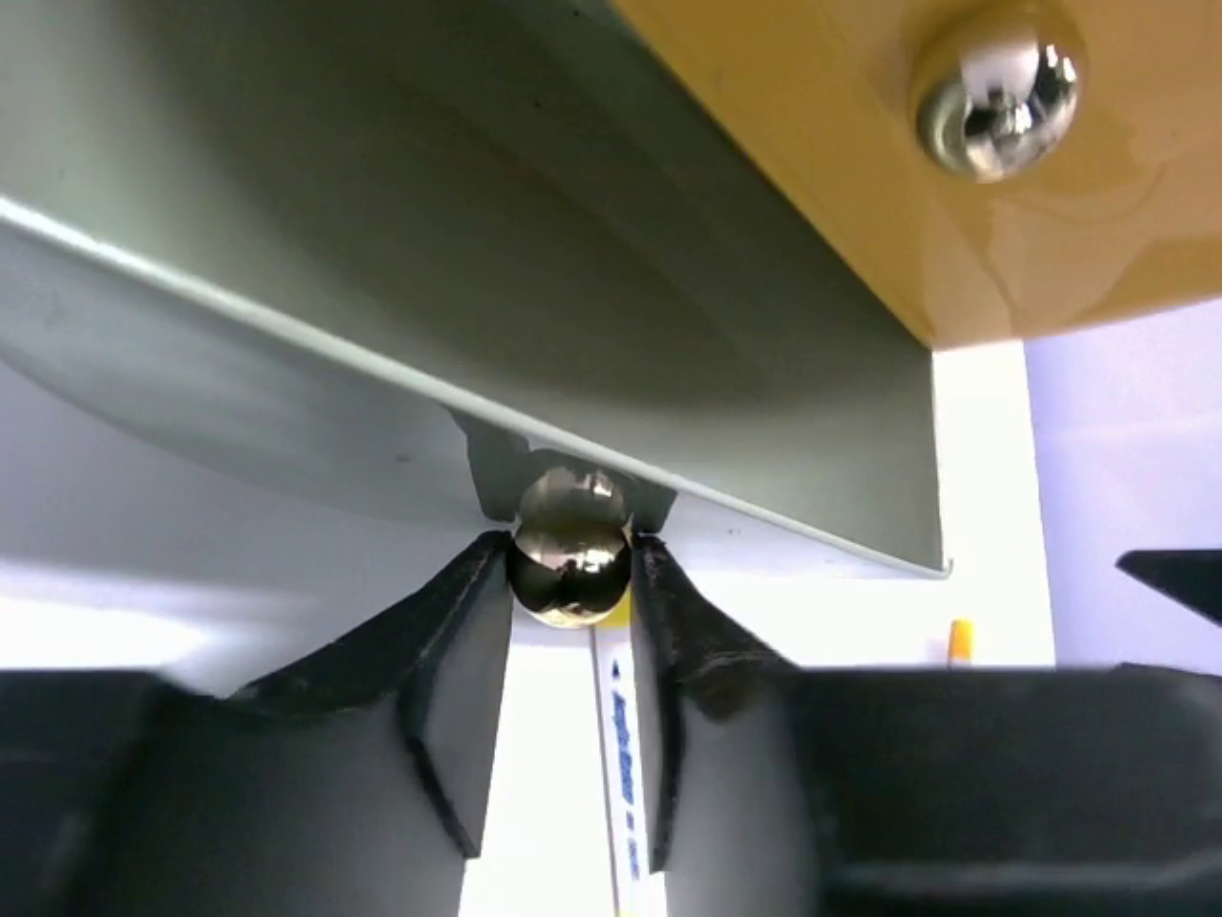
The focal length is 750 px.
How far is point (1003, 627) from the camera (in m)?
0.601
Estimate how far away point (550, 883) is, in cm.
20.5
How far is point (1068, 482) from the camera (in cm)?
79.9
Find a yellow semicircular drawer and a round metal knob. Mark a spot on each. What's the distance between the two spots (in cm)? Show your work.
Yellow semicircular drawer: at (1104, 234), depth ≈ 14.9 cm
Round metal knob: at (999, 113), depth ≈ 10.2 cm
Gap in the image plane ≈ 4.7 cm
Depth gap = 14.9 - 10.2 = 4.7 cm
Straight-line distance = √(gap in the image plane² + depth gap²) = √(4.7² + 4.7²) = 6.6 cm
